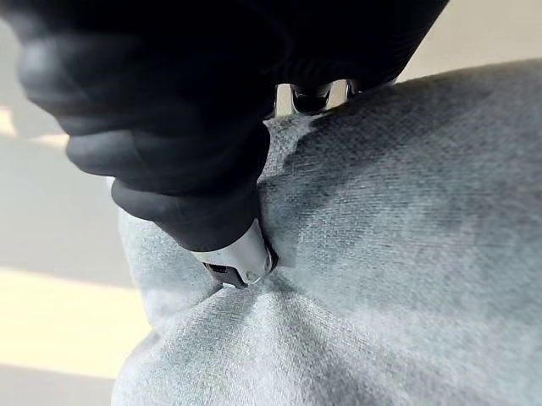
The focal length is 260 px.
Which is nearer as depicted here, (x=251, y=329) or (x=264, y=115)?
(x=264, y=115)

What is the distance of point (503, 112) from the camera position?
61 mm

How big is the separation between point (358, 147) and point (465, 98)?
0.092ft

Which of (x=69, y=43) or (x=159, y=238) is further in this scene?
(x=159, y=238)

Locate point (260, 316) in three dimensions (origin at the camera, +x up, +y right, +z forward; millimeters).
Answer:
(-40, -2, 98)

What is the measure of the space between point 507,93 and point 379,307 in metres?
0.065

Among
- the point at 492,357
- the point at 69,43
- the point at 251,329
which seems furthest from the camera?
the point at 251,329

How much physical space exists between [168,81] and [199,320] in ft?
0.310

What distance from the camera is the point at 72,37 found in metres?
0.036

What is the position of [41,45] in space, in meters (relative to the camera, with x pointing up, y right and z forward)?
(0.025, -0.033, 0.037)

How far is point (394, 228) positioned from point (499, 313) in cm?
3.0

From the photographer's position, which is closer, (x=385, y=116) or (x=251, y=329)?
(x=385, y=116)

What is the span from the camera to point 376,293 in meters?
0.078

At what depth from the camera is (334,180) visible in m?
0.081

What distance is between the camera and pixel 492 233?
2.40 inches

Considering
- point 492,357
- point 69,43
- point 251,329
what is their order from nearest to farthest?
point 69,43, point 492,357, point 251,329

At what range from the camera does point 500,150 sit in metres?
0.060

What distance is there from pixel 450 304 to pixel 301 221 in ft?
0.151

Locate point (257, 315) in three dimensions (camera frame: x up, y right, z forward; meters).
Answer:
(-0.040, -0.003, 0.099)

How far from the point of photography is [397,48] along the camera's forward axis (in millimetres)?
62

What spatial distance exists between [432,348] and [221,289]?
3.05 inches

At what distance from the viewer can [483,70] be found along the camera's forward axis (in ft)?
0.219

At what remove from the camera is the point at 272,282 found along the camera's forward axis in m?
0.104
